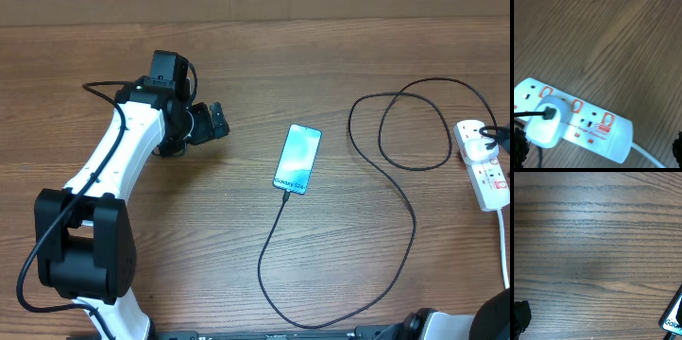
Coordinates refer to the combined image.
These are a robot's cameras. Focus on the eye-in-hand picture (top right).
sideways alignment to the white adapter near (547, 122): left by 7.6 cm
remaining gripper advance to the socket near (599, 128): 10.9 cm
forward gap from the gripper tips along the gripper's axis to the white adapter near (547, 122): 8.8 cm
